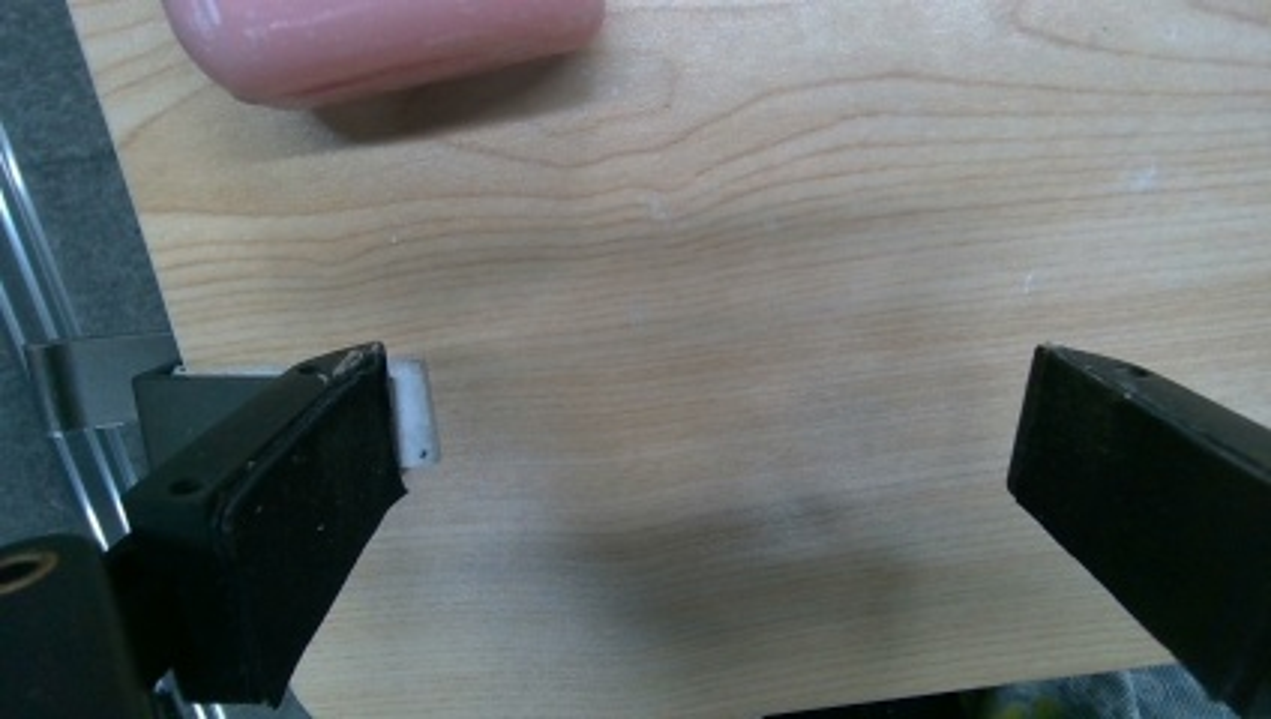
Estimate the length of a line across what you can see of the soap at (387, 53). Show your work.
Actual size ≈ 4.5 cm
Edge pixels: (190, 53), (559, 53)
Size in the image = 559 - 190 = 369 px
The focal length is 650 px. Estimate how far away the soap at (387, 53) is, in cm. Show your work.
Depth = focal length · actual size / size in the image = 650 · 4.5 / 369 = 7.9 cm
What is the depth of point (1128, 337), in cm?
11.6
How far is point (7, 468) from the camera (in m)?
0.202
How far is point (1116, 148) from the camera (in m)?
0.108
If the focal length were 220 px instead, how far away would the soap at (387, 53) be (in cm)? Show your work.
Depth = focal length · actual size / size in the image = 220 · 4.5 / 369 = 2.7 cm
